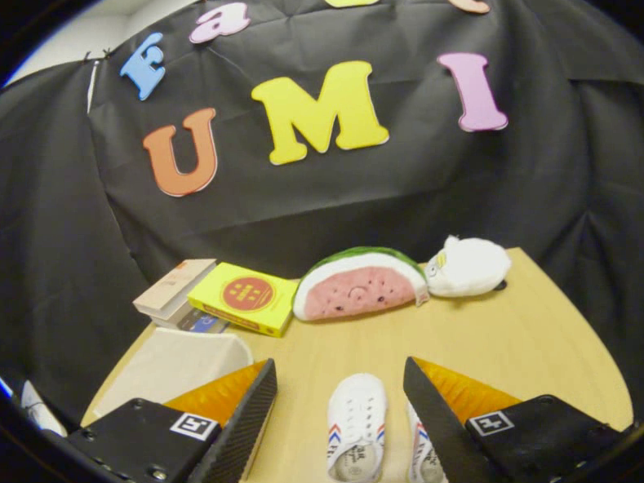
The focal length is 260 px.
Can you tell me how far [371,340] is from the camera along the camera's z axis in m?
0.47

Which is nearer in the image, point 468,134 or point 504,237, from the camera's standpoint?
point 468,134

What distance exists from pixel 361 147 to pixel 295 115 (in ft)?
0.72

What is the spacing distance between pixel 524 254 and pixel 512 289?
0.22m

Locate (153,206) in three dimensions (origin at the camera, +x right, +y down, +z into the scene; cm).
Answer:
(-64.8, -15.7, 84.4)

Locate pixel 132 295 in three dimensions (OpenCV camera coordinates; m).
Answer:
(-0.831, 0.259, 0.895)

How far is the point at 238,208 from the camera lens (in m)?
0.80

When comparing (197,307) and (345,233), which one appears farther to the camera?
(345,233)

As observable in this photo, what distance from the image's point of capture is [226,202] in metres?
0.80

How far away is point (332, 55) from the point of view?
56.3 cm

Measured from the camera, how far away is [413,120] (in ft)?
2.00

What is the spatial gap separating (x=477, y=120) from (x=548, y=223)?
0.46 metres

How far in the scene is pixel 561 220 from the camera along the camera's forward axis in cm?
60.9

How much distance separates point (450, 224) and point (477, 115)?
0.38 m

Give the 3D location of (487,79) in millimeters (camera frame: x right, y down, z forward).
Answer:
(453, -541, 490)

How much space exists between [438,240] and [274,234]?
1.644ft

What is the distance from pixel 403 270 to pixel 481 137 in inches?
19.44

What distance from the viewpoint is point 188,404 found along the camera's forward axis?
83 mm

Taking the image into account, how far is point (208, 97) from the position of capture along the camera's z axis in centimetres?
67.3

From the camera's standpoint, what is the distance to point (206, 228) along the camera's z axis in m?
0.85

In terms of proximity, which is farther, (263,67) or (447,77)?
(263,67)
